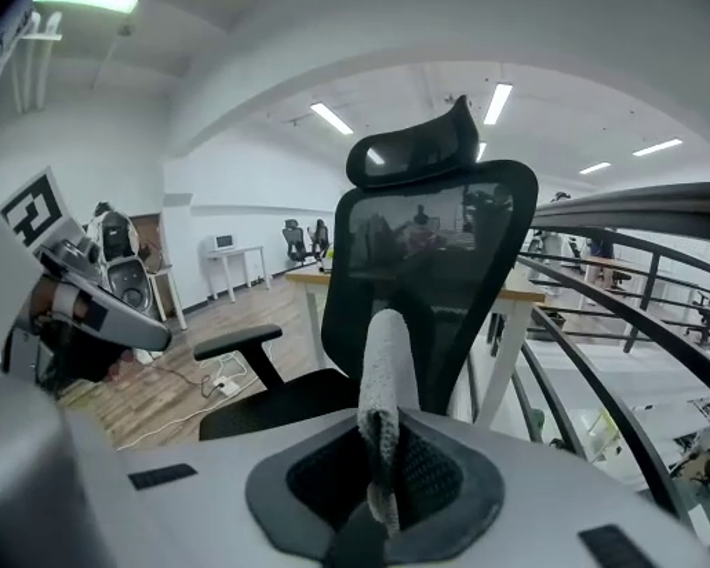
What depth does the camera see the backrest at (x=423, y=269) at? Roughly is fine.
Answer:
373 millimeters
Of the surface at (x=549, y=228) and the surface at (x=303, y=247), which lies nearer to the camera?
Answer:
the surface at (x=549, y=228)
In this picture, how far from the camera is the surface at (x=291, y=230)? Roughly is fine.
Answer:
4360 millimeters
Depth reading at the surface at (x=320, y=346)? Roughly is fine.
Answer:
838 millimeters
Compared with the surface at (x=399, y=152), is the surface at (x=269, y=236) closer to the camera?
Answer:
no
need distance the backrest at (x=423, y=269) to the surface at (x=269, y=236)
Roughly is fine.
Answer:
4348 millimeters
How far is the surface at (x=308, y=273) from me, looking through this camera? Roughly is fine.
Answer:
719 millimeters
